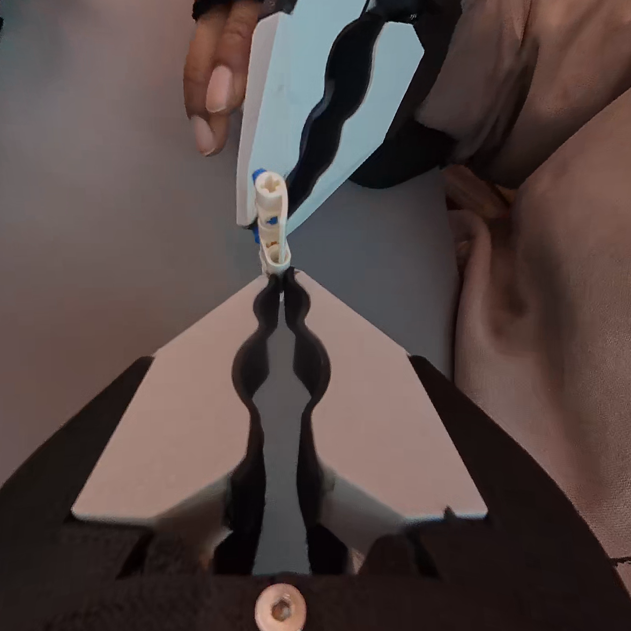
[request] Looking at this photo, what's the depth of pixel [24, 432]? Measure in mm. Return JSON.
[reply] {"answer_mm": 122}
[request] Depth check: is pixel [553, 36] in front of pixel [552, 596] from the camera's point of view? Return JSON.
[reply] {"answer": false}
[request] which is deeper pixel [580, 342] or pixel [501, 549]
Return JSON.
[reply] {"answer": "pixel [580, 342]"}
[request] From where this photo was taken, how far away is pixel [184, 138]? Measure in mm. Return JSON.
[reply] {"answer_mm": 212}
